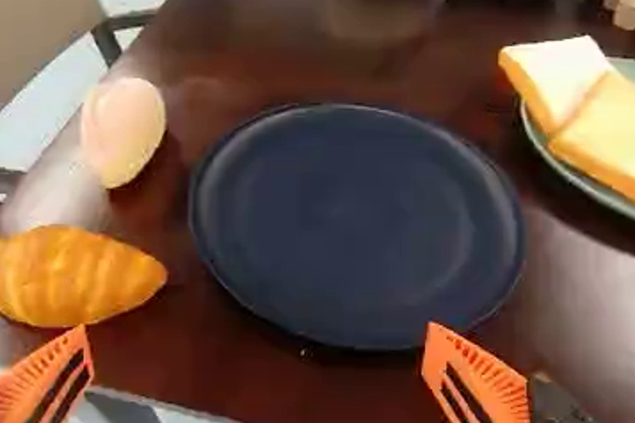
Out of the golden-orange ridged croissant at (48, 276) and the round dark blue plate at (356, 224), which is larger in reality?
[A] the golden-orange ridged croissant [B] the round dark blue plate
B
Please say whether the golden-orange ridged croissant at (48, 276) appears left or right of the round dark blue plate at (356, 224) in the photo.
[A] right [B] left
B
